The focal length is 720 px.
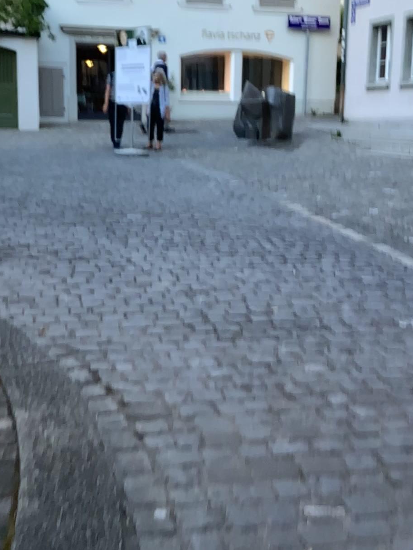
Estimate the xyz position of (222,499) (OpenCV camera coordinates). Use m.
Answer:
(0.05, 0.71, 2.34)

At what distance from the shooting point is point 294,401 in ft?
10.3

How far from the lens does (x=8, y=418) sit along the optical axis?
2.53 m

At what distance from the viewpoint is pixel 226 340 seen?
3.84 m

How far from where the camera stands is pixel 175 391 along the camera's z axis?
3157 mm

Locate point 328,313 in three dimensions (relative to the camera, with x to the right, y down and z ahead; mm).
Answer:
(737, 229, 4382)

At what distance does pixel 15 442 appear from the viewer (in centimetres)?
238

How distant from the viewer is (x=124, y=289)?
4555 millimetres

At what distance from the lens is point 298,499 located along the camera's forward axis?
2.38m

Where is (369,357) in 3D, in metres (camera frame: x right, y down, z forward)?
(0.83, 0.42, 3.72)

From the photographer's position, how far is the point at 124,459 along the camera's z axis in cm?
251

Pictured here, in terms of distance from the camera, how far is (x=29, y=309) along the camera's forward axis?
3.92m
